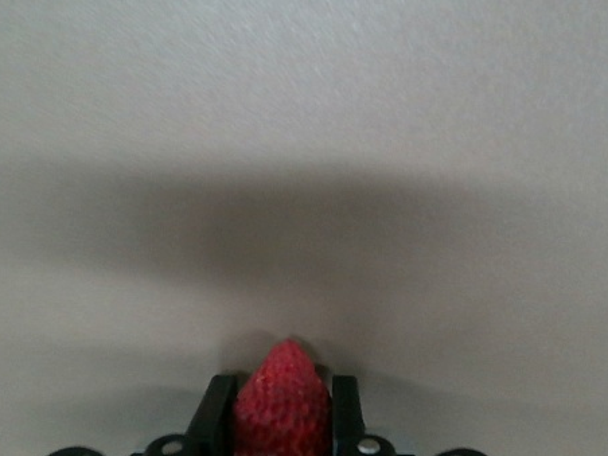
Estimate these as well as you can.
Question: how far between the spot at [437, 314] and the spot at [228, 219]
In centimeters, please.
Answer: 6.8 cm.

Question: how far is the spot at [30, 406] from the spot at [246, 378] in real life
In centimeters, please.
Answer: 6.6 cm.

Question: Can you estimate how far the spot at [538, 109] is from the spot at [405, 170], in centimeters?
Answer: 4.1 cm.

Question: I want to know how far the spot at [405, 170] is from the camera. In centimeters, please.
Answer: 14.6 cm.

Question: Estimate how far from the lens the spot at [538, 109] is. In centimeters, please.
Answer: 14.3 cm.

